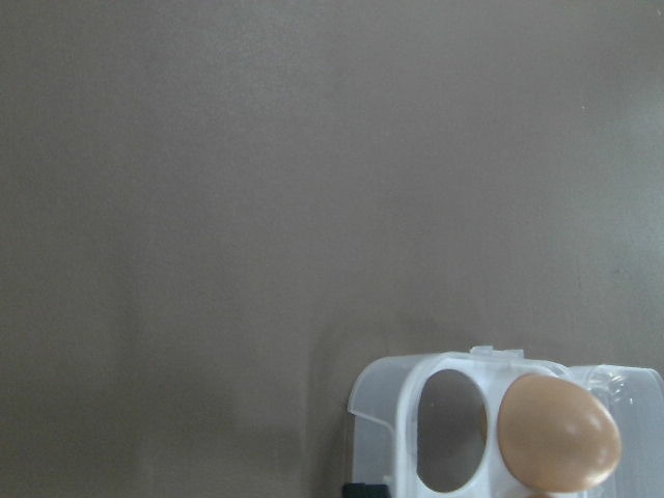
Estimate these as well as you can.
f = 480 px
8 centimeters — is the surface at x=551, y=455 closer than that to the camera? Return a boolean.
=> False
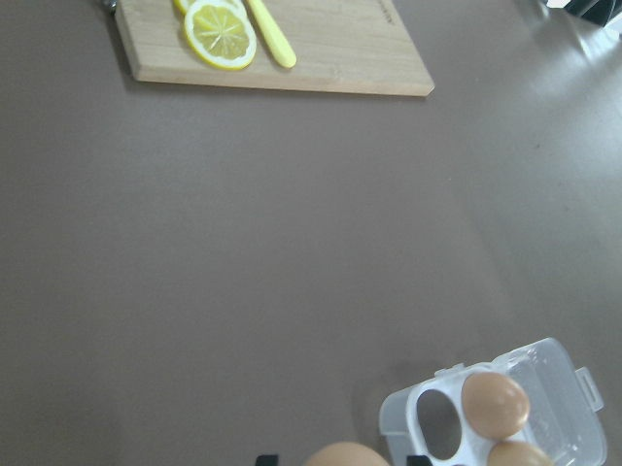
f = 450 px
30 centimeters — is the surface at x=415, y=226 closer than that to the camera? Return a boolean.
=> False
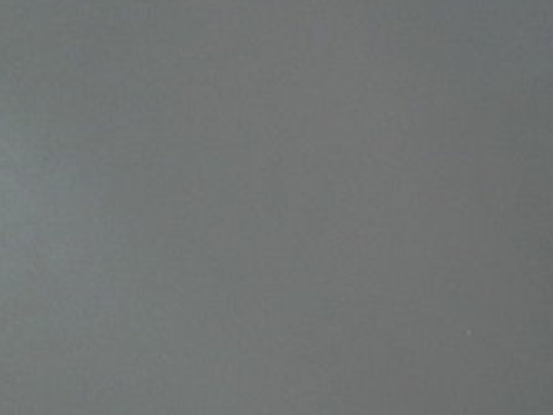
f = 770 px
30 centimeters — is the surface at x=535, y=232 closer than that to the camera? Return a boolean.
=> False
